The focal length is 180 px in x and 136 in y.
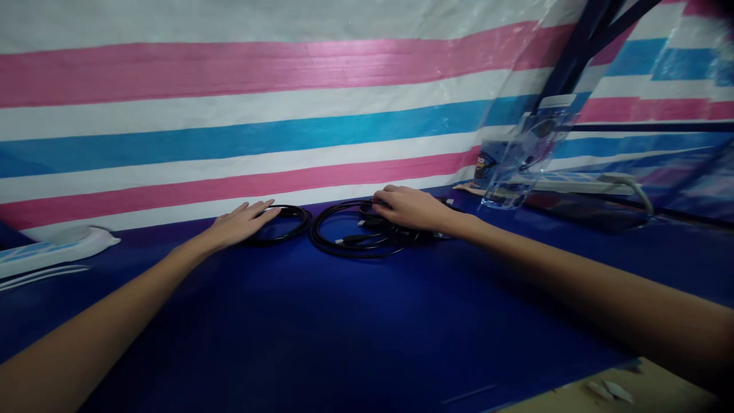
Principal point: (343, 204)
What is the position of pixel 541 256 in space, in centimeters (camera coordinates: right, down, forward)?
(17.6, 6.1, 16.1)

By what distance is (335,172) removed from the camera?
44.8 cm

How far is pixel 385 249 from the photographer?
10.44 inches

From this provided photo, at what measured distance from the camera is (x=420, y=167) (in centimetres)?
45.7

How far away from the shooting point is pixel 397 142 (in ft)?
1.33

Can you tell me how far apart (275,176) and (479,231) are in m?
0.42

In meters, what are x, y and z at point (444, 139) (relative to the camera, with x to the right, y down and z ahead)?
(0.232, -0.200, 0.415)

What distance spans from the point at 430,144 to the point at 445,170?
0.11m

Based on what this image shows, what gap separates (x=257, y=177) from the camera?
0.44 metres

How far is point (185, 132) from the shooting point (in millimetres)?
331

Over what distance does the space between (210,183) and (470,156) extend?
2.178ft

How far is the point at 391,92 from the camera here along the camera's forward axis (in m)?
0.36

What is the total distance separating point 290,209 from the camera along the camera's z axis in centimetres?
38.1

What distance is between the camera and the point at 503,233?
0.18m

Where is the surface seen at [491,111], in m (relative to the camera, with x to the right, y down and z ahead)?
(0.342, -0.286, 0.418)

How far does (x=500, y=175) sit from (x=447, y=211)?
26.5 centimetres
